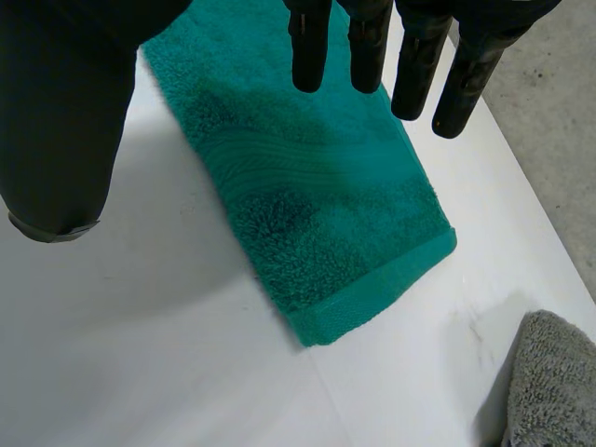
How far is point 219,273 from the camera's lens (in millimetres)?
163

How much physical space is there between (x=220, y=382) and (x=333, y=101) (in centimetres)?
19.6

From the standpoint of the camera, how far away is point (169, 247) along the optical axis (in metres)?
0.153

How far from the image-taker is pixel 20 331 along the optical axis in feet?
0.368

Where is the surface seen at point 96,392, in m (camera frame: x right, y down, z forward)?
(-0.065, 0.056, 0.119)

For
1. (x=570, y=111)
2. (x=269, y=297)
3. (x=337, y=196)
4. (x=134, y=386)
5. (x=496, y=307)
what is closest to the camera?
(x=134, y=386)

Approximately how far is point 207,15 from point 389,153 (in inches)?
6.24

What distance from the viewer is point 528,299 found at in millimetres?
375

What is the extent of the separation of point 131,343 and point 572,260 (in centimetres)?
64.4

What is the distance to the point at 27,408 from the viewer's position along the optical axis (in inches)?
4.22

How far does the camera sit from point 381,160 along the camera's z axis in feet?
0.898

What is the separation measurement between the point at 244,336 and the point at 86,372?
0.201ft

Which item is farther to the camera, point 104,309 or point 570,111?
point 570,111

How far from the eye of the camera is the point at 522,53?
1.756ft

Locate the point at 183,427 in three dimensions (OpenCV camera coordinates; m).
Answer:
(-0.040, 0.075, 0.131)

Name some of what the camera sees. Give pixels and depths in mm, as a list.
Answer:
- grey cloth (554, 386): 249 mm

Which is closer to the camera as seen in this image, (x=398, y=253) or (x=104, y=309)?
(x=104, y=309)

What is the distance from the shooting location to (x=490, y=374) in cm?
27.2
